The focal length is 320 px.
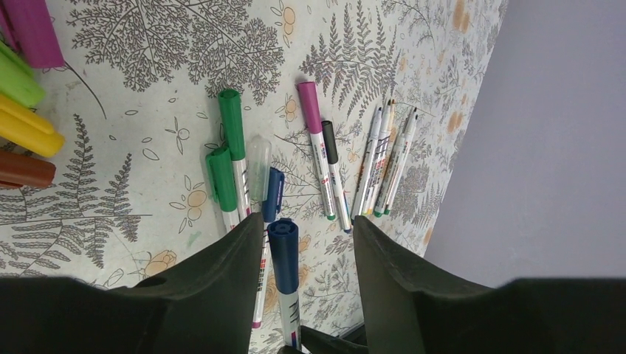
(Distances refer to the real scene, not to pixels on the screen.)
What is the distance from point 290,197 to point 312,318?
6.94 inches

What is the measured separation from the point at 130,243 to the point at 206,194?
0.050 meters

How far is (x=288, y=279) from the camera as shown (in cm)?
13.8

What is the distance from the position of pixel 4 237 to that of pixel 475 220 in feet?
2.351

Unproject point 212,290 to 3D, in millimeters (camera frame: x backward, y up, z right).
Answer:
(-72, -25, -23)

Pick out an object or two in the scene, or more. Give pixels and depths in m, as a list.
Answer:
- purple-capped pen (310, 107): 0.238 m
- floral table (148, 44): 0.148 m
- black-capped pen (329, 144): 0.268 m

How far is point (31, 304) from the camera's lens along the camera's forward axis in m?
0.032

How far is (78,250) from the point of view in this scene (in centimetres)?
15.1

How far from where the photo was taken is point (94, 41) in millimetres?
132

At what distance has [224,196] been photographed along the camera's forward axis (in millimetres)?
199

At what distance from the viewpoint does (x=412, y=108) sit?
40.4 centimetres

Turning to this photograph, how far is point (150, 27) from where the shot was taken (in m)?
0.147

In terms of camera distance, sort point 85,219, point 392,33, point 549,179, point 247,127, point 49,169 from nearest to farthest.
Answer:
point 49,169
point 85,219
point 247,127
point 392,33
point 549,179

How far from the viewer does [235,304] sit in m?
0.094

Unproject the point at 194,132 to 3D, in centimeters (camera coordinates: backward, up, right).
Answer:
(-18.0, 2.7, -6.8)

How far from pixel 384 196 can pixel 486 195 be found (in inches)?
14.78

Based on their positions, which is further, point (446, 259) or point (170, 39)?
point (446, 259)
